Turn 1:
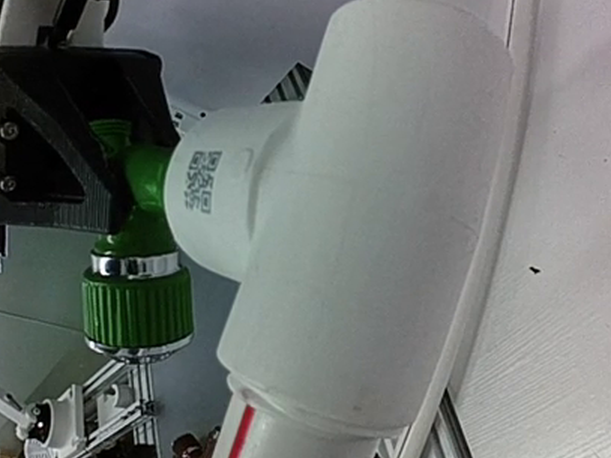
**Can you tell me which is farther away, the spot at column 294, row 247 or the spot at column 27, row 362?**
The spot at column 27, row 362

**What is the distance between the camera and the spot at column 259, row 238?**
Approx. 7.8 cm

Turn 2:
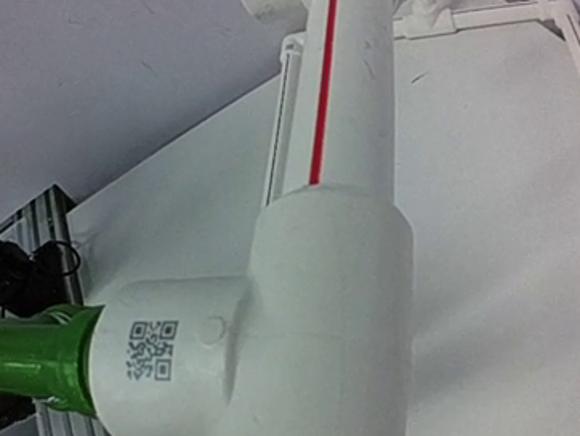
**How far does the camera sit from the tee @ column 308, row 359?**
Approx. 9.0 cm

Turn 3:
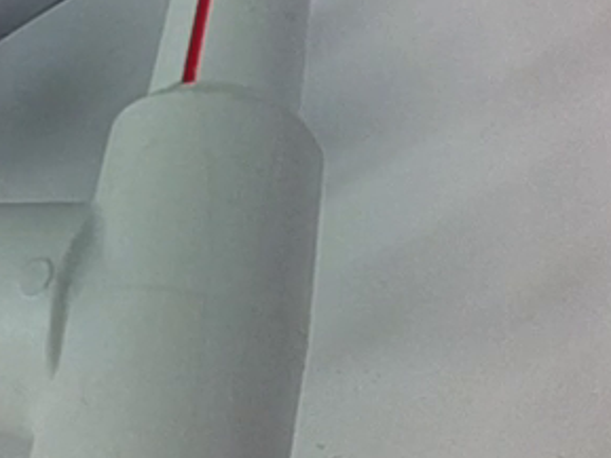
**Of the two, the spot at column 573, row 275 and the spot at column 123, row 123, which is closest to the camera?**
The spot at column 123, row 123

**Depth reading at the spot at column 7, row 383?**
Approx. 8.8 cm

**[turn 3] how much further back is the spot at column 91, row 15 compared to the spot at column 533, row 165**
Approx. 17.6 cm

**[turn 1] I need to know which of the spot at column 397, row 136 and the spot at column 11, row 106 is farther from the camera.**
The spot at column 11, row 106

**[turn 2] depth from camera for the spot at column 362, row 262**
Approx. 10.1 cm

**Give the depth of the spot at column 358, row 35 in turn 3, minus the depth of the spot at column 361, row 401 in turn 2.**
51.9 cm

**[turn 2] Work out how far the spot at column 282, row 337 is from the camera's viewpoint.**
Approx. 9.3 cm

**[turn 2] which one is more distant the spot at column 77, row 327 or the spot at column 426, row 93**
The spot at column 426, row 93

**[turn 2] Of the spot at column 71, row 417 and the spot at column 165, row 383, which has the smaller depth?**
The spot at column 165, row 383

